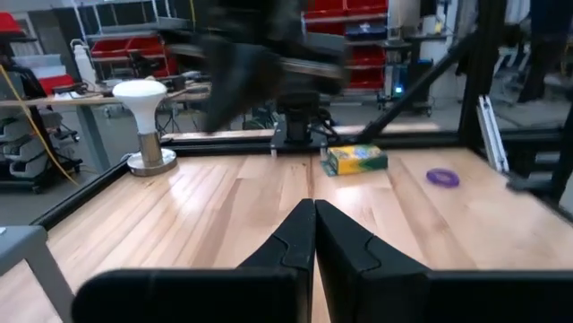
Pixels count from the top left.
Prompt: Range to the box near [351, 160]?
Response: 20.9 in.

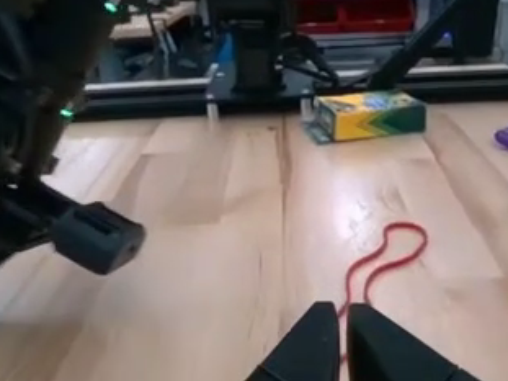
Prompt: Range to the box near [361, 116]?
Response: 20.4 in.

